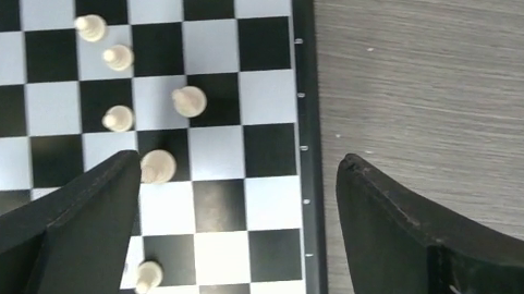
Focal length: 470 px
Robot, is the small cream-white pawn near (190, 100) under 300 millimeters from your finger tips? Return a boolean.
true
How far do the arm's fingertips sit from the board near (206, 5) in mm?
151 millimeters
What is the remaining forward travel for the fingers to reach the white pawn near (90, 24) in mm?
122 millimeters
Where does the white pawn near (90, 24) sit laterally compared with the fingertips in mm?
83 millimeters to the left
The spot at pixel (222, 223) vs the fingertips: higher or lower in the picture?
lower
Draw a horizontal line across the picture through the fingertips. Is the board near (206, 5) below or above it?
above
